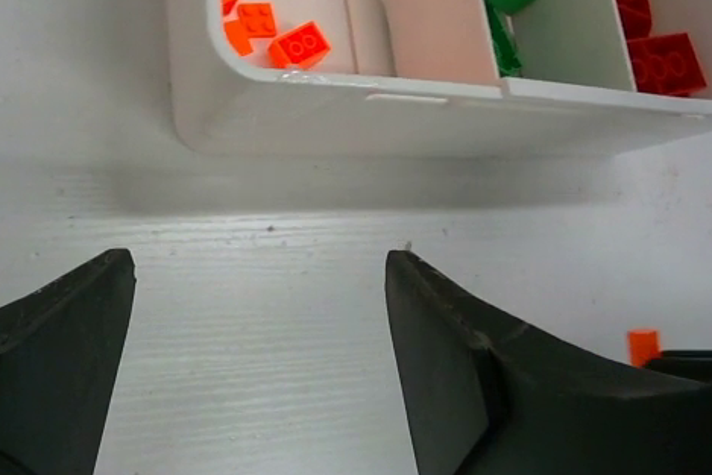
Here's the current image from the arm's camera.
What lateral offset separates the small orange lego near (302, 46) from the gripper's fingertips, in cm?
right by 1 centimeter
